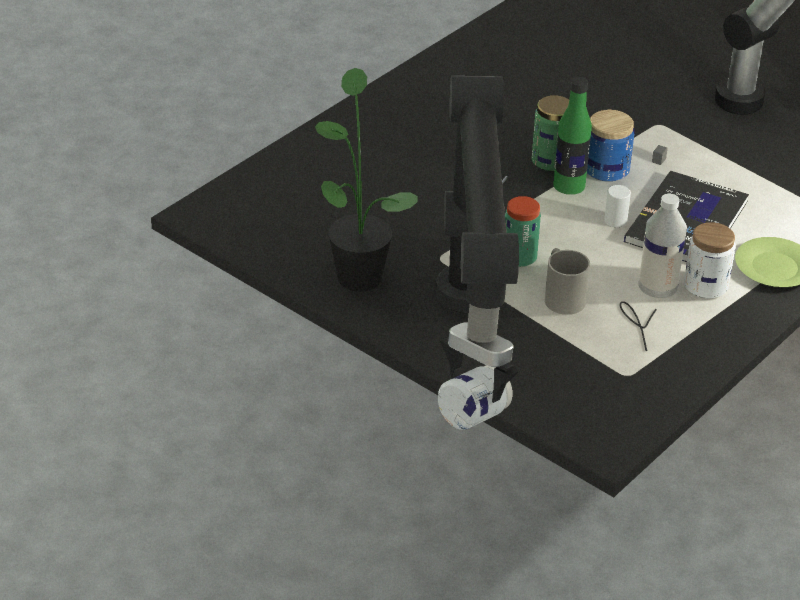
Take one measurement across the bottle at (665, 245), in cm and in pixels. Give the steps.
Physical size ≈ 6.7 cm
Opposite edges: (644, 243), (683, 248)
Size in pixels = √((683 - 644)² + (248 - 243)²) = 39 px
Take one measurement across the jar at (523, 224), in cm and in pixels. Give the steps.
Physical size ≈ 12.6 cm
Opposite edges: (523, 196), (523, 266)
Size in pixels = 266 - 196 = 70 px
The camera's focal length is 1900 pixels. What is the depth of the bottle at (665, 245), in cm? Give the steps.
Distance = focal length × physical size / size in pixels = 1900 × 6.7 / 39 = 326.4 cm
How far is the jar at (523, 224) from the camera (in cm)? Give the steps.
Distance = focal length × physical size / size in pixels = 1900 × 12.6 / 70 = 342.0 cm
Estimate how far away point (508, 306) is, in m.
3.286
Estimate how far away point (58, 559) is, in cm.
391.1
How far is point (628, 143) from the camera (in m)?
3.531
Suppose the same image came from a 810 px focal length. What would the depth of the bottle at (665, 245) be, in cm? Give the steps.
Distance = focal length × physical size / size in pixels = 810 × 6.7 / 39 = 139.2 cm
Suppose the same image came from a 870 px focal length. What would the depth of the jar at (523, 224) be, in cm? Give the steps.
Distance = focal length × physical size / size in pixels = 870 × 12.6 / 70 = 156.6 cm
